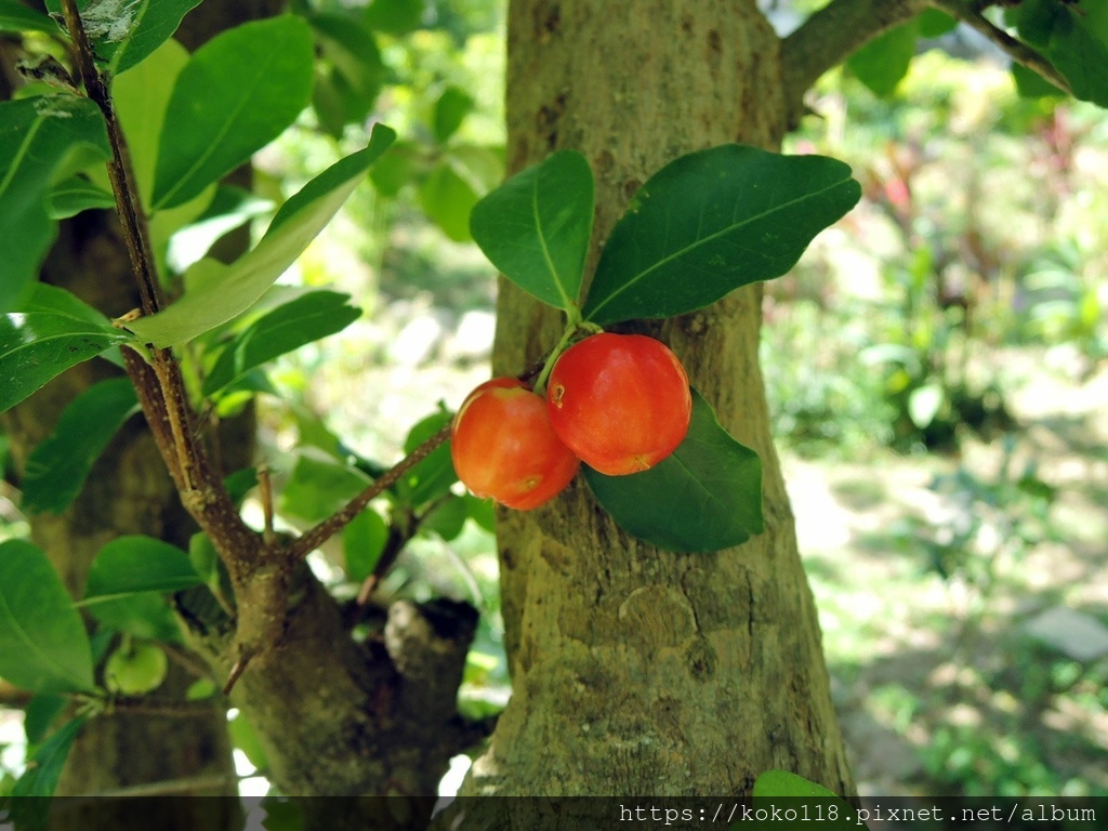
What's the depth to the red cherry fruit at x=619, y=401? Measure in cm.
19.1 centimeters

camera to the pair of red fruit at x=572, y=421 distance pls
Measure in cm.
19.7 centimeters

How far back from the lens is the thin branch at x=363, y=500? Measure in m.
0.221 meters

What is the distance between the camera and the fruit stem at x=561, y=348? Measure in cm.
20.8 centimeters

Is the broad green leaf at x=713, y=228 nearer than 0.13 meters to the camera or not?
no

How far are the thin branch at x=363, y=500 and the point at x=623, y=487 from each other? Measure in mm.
45 millimeters

